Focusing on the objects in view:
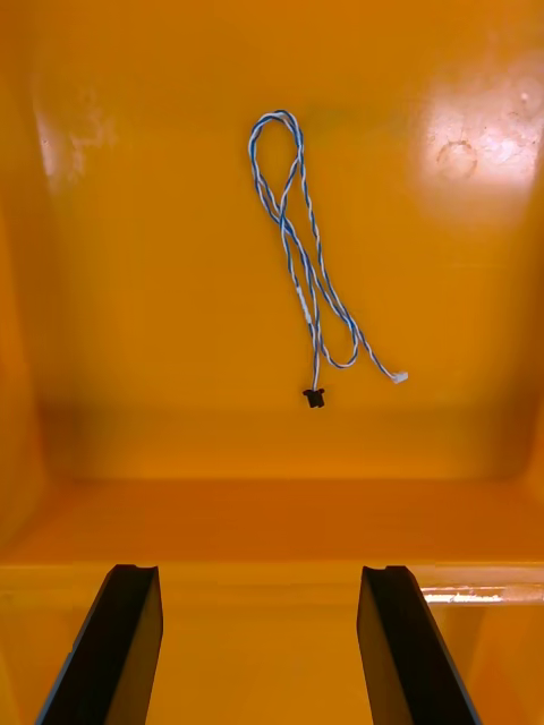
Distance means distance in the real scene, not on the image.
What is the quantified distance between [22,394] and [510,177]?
0.286 meters

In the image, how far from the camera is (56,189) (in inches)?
8.69

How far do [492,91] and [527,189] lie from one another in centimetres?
5.1

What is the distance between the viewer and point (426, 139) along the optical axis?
21.6 cm

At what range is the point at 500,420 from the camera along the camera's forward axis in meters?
0.270

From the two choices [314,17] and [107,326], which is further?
[107,326]

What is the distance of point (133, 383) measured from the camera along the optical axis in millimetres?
257

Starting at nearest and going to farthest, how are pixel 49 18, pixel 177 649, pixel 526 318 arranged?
pixel 49 18 → pixel 526 318 → pixel 177 649

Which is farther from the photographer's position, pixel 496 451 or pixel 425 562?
pixel 496 451

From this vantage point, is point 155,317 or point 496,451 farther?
point 496,451

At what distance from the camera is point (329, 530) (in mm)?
244

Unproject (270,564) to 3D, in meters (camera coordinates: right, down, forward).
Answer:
(0.004, 0.101, 0.223)

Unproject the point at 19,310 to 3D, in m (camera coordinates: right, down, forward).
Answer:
(-0.132, -0.028, 0.242)

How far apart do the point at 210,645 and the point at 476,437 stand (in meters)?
0.242

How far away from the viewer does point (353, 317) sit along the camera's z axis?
24.5 centimetres

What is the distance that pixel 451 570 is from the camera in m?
0.225

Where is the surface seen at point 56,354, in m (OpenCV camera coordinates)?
(-0.116, -0.005, 0.250)

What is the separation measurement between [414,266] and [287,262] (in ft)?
0.221

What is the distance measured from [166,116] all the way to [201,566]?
22.0 centimetres

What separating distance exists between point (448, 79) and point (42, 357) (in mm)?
251

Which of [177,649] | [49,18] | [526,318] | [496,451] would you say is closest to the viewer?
[49,18]

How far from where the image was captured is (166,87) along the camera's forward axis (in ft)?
0.677

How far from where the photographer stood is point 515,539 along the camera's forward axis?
24.0 centimetres
